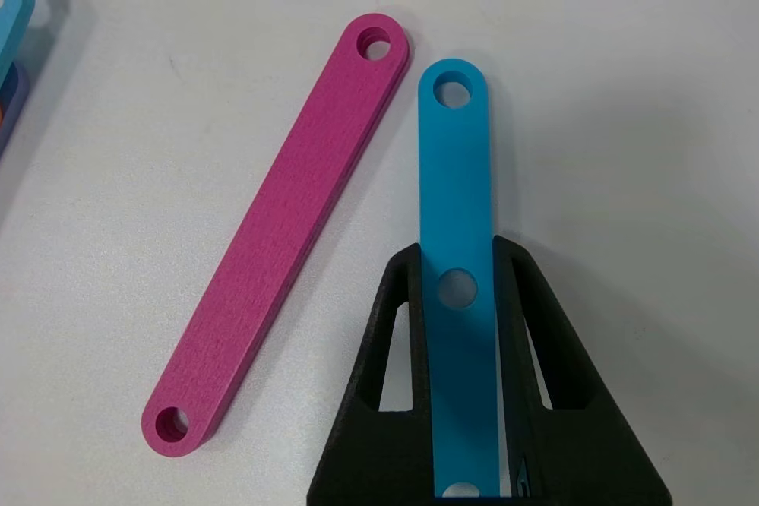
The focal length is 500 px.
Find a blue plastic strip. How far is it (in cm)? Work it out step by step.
Position in the image: (453, 128)
Edges: (450, 59), (465, 483)
Size in the image = sqrt((465 - 450)^2 + (483 - 59)^2) = 424 px
Real size ≈ 10.6 cm
Depth = focal length * real size / size in the image = 500 * 10.6 / 424 = 12.5 cm
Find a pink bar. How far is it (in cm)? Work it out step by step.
Position in the image: (355, 86)
Edges: (243, 218), (307, 253)
Size in the image = sqrt((307 - 243)^2 + (253 - 218)^2) = 73 px
Real size ≈ 1.9 cm
Depth = focal length * real size / size in the image = 500 * 1.9 / 73 = 13.0 cm
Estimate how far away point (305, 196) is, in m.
0.129
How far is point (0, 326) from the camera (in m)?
0.140
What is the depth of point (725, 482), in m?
0.124
